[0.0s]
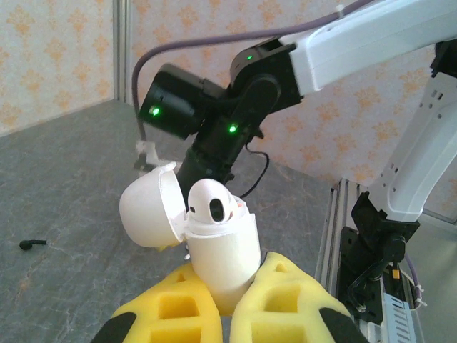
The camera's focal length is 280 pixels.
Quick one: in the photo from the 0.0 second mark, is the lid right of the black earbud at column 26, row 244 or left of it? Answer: right
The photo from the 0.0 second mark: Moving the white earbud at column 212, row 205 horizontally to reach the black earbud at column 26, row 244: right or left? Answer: left
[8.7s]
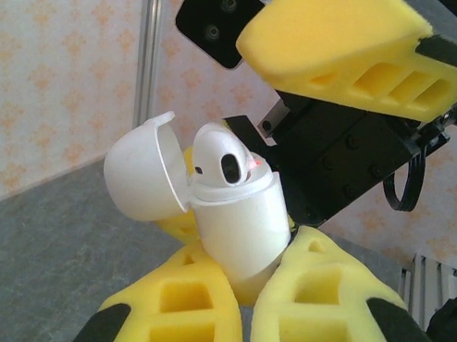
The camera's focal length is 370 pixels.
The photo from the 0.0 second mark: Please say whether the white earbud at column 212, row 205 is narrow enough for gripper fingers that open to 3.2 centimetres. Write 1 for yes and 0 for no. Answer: 1
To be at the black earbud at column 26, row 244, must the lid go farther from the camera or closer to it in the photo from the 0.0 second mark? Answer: farther
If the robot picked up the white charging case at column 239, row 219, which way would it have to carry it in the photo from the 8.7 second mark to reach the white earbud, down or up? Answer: up
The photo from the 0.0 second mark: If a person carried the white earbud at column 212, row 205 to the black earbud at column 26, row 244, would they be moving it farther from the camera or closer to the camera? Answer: farther
